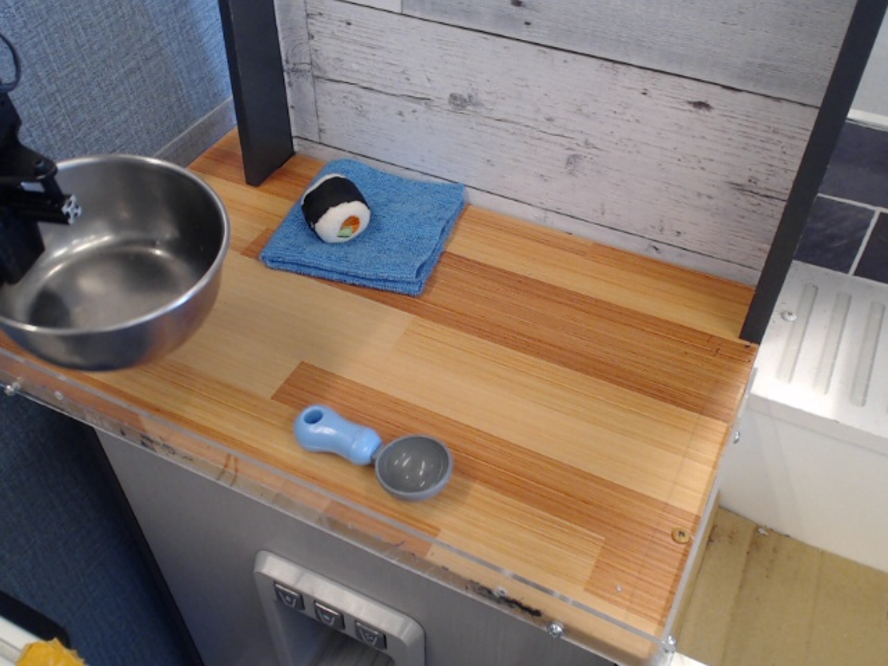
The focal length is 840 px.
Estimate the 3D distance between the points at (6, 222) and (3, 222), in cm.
0.2
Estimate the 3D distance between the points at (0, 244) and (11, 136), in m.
0.05
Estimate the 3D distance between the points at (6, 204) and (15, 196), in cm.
0.6
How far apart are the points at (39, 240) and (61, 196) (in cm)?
5.0
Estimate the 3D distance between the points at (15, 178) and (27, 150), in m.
0.02
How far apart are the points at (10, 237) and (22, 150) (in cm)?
4.2
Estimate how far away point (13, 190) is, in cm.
38.7
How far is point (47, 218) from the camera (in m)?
0.38
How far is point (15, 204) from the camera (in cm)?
38.1
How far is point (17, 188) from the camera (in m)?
0.39
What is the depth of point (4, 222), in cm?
38.6
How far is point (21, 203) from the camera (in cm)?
38.0
